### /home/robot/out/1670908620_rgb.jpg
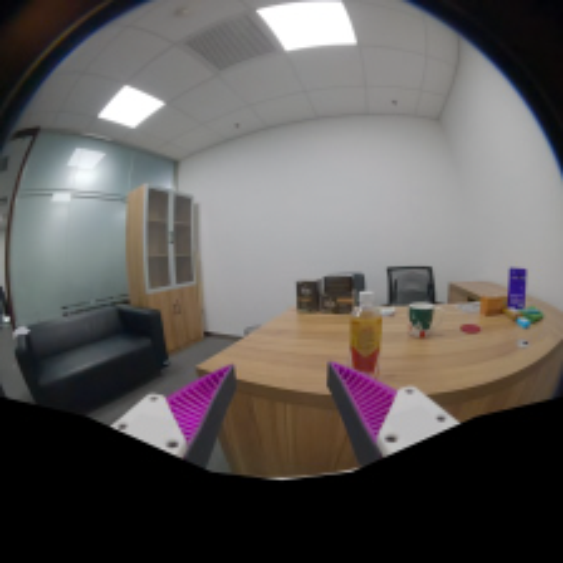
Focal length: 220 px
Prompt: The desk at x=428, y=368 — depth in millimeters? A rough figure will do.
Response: 390

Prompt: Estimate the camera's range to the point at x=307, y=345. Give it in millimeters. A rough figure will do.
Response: 626

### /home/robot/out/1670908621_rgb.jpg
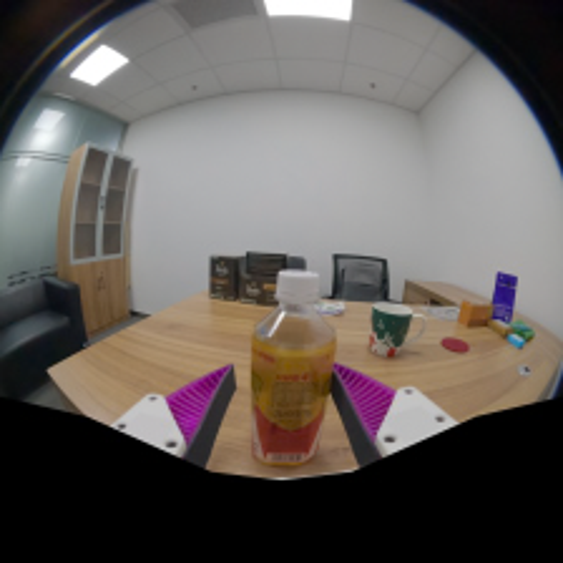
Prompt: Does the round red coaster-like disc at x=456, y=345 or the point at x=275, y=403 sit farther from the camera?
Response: round red coaster-like disc at x=456, y=345

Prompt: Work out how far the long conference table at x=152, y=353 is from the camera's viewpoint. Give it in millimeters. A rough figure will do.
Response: 341

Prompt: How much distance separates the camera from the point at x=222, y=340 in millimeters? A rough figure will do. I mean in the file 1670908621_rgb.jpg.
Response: 437

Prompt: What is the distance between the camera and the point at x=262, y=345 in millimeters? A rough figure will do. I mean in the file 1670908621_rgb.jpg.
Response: 125

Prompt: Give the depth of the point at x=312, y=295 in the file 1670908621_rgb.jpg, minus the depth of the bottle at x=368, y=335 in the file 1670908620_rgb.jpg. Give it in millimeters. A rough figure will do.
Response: -263

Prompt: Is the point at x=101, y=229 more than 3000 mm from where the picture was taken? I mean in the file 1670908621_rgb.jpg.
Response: No.

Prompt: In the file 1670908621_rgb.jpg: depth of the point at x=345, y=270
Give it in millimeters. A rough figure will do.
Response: 1425

